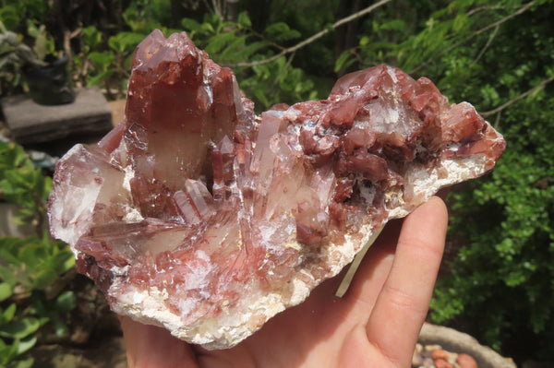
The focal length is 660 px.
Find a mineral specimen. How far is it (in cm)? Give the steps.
Position in the image: (248, 189)
Edge pixels: (53, 233), (488, 126)
Apparent size = sqrt((488 - 53)^2 + (233 - 126)^2) = 448 px
Actual size: about 16.5 cm
Distance = focal length * actual size / apparent size = 660 * 16.5 / 448 = 24.3 cm
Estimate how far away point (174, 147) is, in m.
0.242
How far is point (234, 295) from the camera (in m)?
0.226
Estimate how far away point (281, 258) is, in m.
0.231
